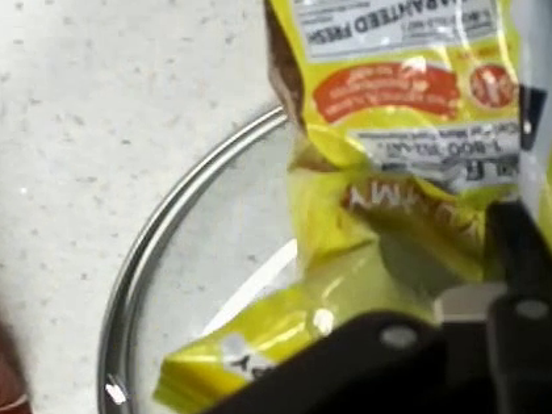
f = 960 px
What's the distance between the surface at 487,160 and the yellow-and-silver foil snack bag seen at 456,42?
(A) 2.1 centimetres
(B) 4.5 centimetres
A
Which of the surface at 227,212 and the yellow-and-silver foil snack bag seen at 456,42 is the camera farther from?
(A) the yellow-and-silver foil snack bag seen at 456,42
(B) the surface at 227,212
B
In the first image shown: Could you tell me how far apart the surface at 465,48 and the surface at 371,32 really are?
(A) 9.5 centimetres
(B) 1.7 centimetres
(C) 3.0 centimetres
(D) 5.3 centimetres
B
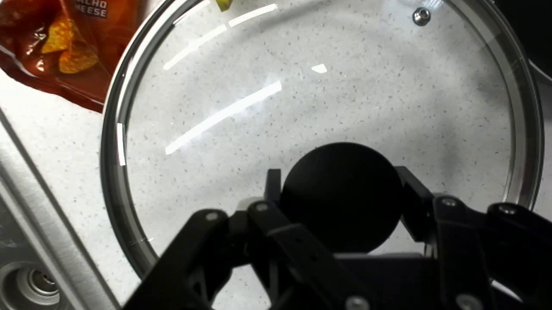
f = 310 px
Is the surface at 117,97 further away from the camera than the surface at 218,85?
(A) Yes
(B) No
B
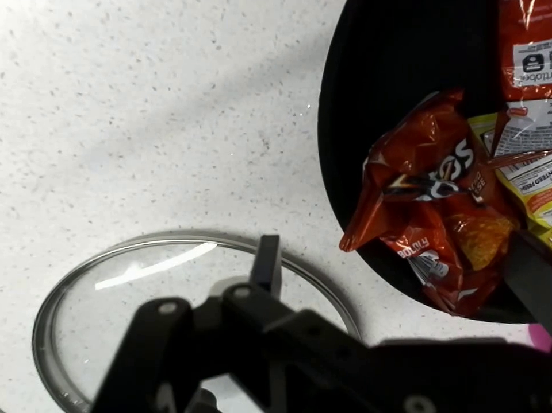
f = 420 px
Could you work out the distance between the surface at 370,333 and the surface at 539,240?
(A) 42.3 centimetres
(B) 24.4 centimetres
B
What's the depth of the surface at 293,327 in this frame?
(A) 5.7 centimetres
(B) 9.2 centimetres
B
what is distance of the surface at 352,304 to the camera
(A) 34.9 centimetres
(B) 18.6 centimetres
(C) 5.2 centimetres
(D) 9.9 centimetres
A
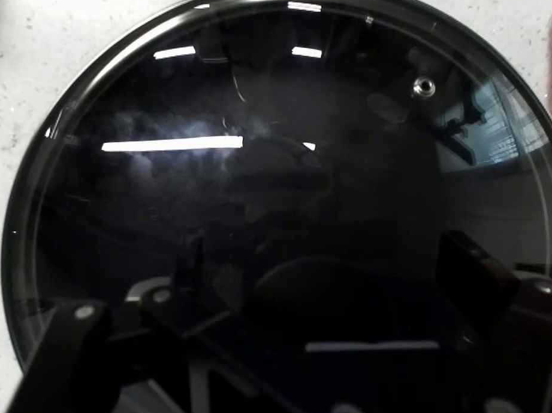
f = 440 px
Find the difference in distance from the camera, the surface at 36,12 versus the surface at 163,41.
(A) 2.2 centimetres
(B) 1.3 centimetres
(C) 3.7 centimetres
C
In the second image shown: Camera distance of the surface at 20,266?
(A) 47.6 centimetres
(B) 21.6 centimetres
A
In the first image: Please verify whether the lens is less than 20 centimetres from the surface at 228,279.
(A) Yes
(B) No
B
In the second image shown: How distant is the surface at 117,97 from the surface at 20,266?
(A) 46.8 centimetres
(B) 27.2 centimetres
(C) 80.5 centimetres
A
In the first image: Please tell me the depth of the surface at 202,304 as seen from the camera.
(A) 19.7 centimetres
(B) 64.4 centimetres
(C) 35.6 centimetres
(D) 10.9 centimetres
C
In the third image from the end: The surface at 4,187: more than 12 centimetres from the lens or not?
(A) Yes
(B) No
A
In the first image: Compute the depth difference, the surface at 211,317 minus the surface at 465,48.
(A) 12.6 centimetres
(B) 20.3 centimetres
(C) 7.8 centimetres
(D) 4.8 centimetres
B
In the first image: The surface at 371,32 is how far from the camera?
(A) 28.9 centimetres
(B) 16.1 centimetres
B
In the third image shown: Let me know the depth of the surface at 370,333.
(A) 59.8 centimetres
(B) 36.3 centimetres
B
